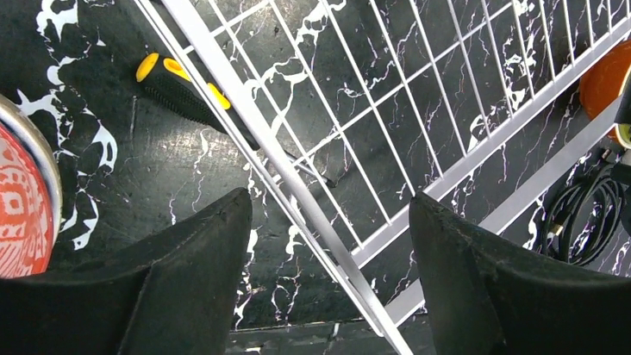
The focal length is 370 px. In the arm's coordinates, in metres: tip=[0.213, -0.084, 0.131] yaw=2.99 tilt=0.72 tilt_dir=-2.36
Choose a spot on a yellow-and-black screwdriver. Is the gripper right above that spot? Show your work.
Yellow-and-black screwdriver: pixel (162, 77)
Where the gripper would land: (249, 128)
Error right in the image ≈ -0.051 m
Error up in the image ≈ 0.040 m
Image right, in the arm's axes = (cos(yaw), sin(yaw)) = (cos(2.99), sin(2.99)) = (-0.989, 0.151)
Image up, in the arm's axes = (-sin(yaw), cos(yaw)) = (-0.151, -0.989)
Move = error right × image right + error up × image up = -0.051 × (-0.989, 0.151) + 0.040 × (-0.151, -0.989) = (0.044, -0.047) m
New position = tip + move = (0.213, -0.084) + (0.044, -0.047) = (0.257, -0.131) m
Length of the move = √(0.044² + (-0.047)²) = 0.064 m
Lined up (within 0.02 m)? 0.064 ≥ 0.02, so no
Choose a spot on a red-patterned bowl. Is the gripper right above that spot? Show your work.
Red-patterned bowl: pixel (15, 221)
Where the gripper would land: (249, 128)
Error right in the image ≈ -0.121 m
Error up in the image ≈ -0.017 m
Image right, in the arm's axes = (cos(yaw), sin(yaw)) = (cos(2.99), sin(2.99)) = (-0.989, 0.151)
Image up, in the arm's axes = (-sin(yaw), cos(yaw)) = (-0.151, -0.989)
Move = error right × image right + error up × image up = -0.121 × (-0.989, 0.151) + (-0.017) × (-0.151, -0.989) = (0.122, -0.001) m
New position = tip + move = (0.213, -0.084) + (0.122, -0.001) = (0.335, -0.085) m
Length of the move = √(0.122² + (-0.001)²) = 0.122 m
Lined up (within 0.02 m)? 0.122 ≥ 0.02, so no
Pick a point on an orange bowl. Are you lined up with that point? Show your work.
Orange bowl: pixel (603, 79)
Where the gripper would land: (249, 128)
Error right in the image ≈ 0.333 m
Error up in the image ≈ 0.019 m
Image right, in the arm's axes = (cos(yaw), sin(yaw)) = (cos(2.99), sin(2.99)) = (-0.989, 0.151)
Image up, in the arm's axes = (-sin(yaw), cos(yaw)) = (-0.151, -0.989)
Move = error right × image right + error up × image up = 0.333 × (-0.989, 0.151) + 0.019 × (-0.151, -0.989) = (-0.332, 0.031) m
New position = tip + move = (0.213, -0.084) + (-0.332, 0.031) = (-0.119, -0.053) m
Length of the move = √((-0.332)² + 0.031²) = 0.333 m
Lined up (within 0.02 m)? 0.333 ≥ 0.02, so no
